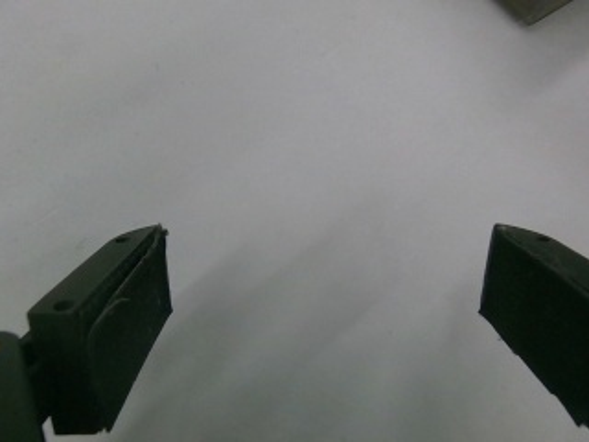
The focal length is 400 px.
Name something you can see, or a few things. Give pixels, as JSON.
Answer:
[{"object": "box", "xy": [532, 6]}]

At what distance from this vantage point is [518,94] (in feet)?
0.549

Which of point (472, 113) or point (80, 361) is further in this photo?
point (472, 113)

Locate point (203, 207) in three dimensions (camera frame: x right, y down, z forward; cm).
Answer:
(-3.1, -0.5, 13.5)

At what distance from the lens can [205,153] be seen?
5.57 inches

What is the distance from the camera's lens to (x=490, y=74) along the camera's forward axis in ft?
0.556

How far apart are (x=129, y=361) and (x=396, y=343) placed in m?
0.083

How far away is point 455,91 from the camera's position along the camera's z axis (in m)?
0.164

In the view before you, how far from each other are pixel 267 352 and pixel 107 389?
5.9 cm

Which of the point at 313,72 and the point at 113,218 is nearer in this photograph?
the point at 113,218

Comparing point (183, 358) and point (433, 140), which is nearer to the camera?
point (183, 358)

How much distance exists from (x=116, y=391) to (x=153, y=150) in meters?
0.089

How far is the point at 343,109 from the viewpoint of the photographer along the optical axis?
155 millimetres

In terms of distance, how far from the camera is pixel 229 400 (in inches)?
4.54

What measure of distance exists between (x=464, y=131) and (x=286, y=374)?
11.4cm

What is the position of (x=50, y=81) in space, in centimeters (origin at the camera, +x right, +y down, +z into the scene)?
(-8.9, -5.1, 14.3)

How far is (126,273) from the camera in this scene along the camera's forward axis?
0.077 meters

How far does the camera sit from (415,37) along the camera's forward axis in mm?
172
